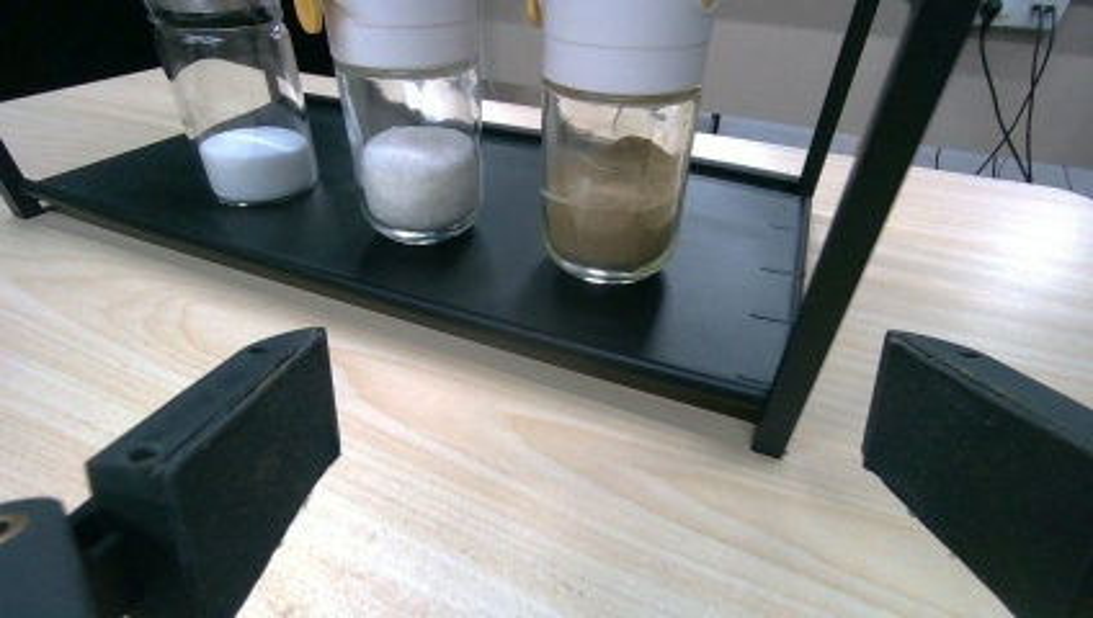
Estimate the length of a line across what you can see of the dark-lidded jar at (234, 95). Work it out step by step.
Actual span ≈ 5.7 cm
Opposite edges: (178, 110), (298, 80)
Apparent span = √((298 − 178)² + (110 − 80)²) = 124 px
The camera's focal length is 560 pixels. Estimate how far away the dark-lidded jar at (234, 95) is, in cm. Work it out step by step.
Distance from the camera = focal length × actual span / apparent span = 560 × 5.7 / 124 = 25.7 cm
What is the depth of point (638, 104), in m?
0.19
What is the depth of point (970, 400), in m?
0.07
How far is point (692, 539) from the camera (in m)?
0.16
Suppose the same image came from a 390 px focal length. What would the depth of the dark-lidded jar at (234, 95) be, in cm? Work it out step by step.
Distance from the camera = focal length × actual span / apparent span = 390 × 5.7 / 124 = 17.9 cm
